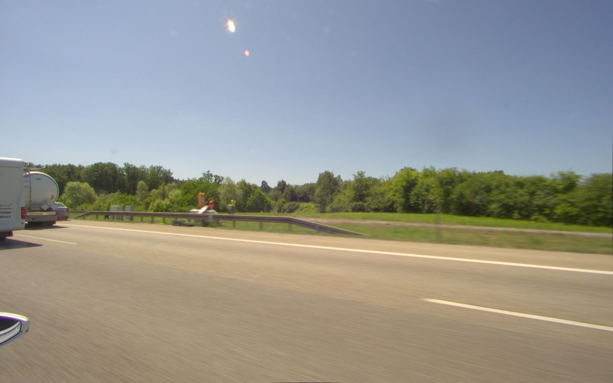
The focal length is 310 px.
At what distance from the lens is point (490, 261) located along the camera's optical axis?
7822mm

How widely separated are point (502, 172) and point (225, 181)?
60390 millimetres

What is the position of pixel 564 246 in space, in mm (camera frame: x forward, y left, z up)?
(10708, -8813, -1622)

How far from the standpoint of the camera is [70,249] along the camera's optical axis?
950 centimetres

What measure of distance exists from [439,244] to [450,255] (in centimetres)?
258

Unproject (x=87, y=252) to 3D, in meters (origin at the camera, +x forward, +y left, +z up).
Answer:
(8.88, 6.23, -1.51)

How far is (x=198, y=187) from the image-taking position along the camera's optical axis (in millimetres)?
69952

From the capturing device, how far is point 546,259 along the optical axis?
820 cm

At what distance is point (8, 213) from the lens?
32.8ft

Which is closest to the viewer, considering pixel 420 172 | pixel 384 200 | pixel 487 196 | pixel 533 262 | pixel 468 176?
pixel 533 262

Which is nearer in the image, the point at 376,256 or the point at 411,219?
the point at 376,256

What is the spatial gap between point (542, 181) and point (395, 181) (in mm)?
17433

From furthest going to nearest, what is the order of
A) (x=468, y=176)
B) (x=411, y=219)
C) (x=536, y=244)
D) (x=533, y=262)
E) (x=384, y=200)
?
(x=384, y=200) > (x=468, y=176) > (x=411, y=219) > (x=536, y=244) > (x=533, y=262)

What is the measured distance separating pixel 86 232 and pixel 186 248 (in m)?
7.84

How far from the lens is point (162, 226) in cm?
1799

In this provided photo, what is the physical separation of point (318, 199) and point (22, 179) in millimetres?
58405

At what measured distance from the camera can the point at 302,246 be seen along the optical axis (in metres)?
10.3

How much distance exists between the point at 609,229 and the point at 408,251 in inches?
712

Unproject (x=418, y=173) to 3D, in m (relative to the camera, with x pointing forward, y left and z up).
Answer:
(45.70, -16.19, 3.40)

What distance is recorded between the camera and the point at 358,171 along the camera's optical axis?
155 ft

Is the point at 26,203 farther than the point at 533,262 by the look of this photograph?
Yes

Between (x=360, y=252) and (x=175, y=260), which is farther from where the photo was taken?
(x=360, y=252)

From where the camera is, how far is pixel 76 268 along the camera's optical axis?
6915 mm
